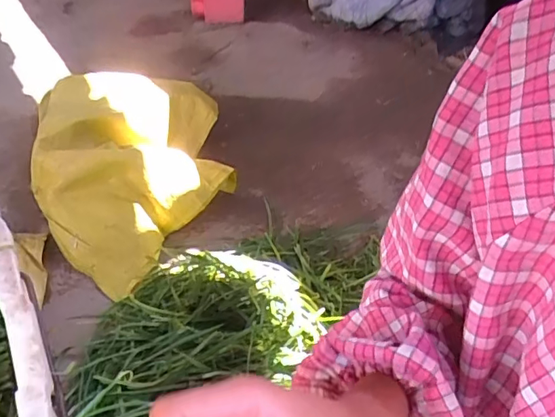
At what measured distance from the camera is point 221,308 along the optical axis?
84.4cm

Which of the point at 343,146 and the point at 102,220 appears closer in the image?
the point at 102,220

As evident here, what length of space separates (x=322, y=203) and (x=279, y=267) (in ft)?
1.047

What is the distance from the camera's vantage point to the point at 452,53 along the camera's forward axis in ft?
5.963

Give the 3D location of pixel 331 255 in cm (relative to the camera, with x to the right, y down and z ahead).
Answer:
(10.9, 9.4, 106.3)

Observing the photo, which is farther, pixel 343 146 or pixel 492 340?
pixel 343 146

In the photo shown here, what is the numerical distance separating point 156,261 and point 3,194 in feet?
1.411

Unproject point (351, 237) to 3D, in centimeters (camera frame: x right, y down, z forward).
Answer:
(15.6, 6.1, 111.3)

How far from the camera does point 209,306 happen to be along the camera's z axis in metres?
0.849

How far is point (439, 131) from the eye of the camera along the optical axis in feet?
0.936

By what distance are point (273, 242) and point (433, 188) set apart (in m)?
0.786

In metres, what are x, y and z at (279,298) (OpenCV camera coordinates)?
(0.004, 0.145, 0.852)

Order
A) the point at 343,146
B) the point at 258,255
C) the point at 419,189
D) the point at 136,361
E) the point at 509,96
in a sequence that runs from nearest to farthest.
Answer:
the point at 509,96 < the point at 419,189 < the point at 136,361 < the point at 258,255 < the point at 343,146

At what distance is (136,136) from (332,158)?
47.5cm

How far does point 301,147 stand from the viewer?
4.323ft

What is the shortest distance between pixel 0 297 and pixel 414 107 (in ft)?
4.335

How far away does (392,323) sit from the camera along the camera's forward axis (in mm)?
291

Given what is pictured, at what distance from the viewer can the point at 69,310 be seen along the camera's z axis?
96.8cm

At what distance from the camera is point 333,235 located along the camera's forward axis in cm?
111.9

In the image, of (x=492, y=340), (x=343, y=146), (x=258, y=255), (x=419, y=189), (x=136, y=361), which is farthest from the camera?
(x=343, y=146)

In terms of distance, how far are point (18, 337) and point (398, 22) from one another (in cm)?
177.9

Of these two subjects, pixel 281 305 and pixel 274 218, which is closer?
pixel 281 305

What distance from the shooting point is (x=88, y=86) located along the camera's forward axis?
1.181 meters
